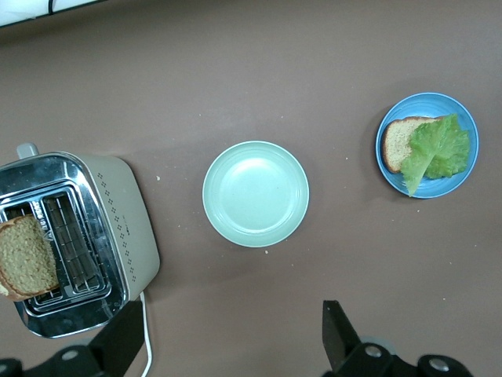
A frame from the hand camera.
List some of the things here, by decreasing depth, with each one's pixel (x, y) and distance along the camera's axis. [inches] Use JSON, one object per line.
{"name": "mint green plate", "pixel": [256, 194], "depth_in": 23.0}
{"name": "blue plate", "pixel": [427, 104], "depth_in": 22.8}
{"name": "bread slice", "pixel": [395, 147], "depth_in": 22.4}
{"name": "green lettuce leaf", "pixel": [440, 148], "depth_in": 21.5}
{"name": "silver toaster", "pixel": [92, 211], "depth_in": 16.0}
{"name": "bread slice", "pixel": [27, 265], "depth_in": 15.5}

